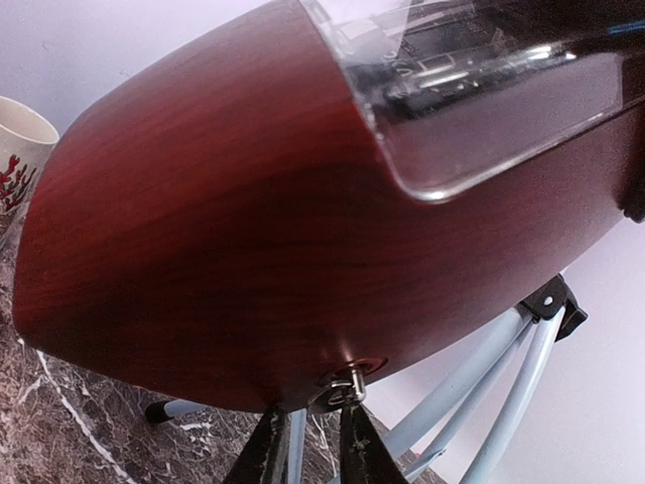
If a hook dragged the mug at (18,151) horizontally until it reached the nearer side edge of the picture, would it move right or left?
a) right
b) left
b
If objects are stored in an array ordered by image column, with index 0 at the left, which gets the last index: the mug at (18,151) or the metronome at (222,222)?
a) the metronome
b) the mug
a
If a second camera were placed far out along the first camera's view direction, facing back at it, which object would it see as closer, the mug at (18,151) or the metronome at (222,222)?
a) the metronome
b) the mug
b
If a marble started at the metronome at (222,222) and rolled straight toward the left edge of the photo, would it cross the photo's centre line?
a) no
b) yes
a
